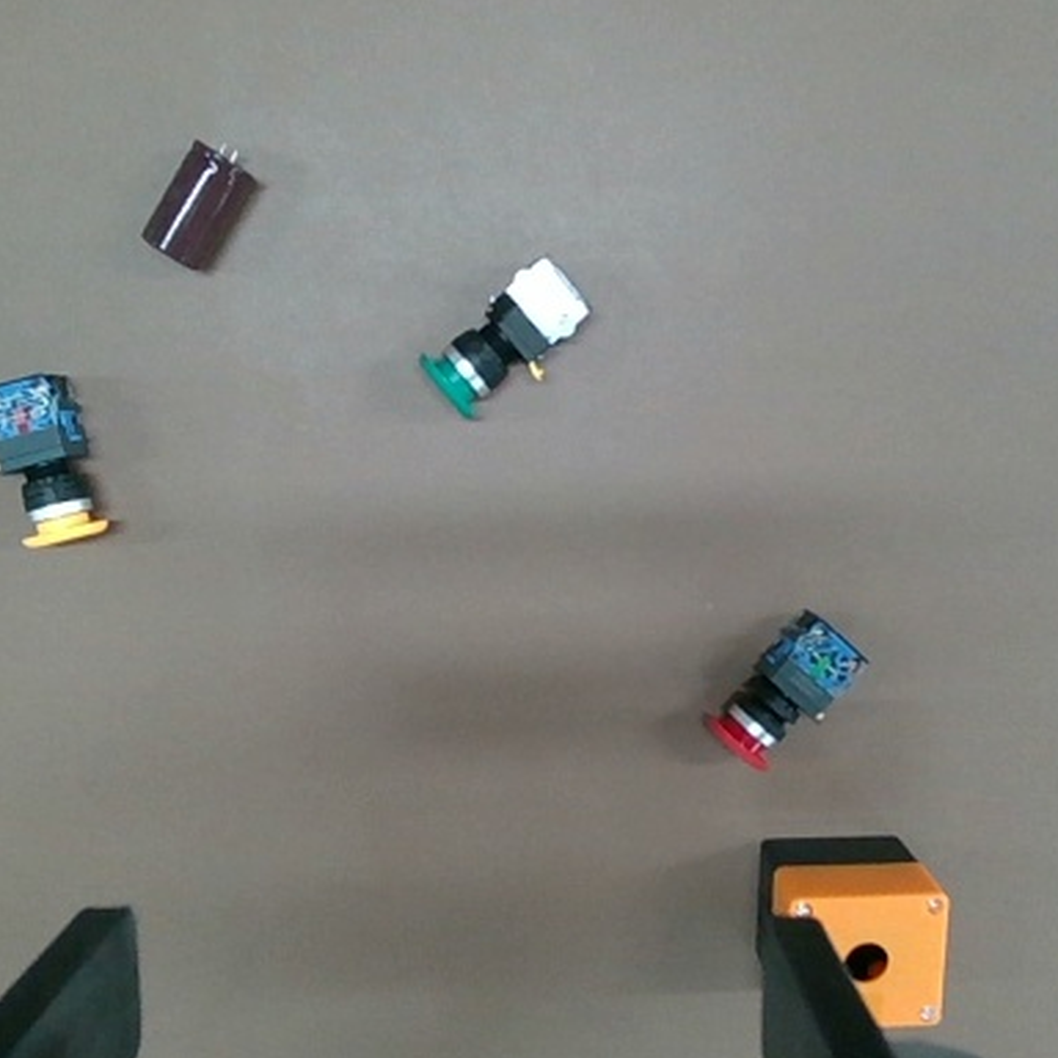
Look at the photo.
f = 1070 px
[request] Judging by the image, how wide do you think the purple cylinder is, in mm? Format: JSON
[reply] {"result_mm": 30}
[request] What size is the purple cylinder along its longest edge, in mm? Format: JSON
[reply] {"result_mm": 52}
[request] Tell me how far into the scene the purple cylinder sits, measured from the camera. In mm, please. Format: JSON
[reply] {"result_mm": 476}
